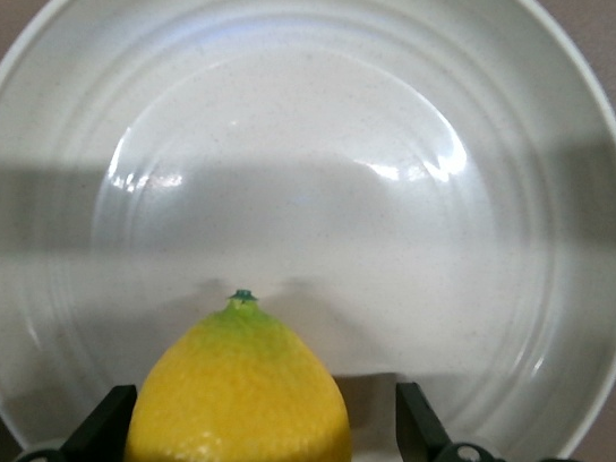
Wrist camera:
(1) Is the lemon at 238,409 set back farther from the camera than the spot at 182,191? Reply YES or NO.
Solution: NO
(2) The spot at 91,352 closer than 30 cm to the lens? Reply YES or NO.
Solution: YES
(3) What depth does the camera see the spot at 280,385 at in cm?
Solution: about 10.5 cm
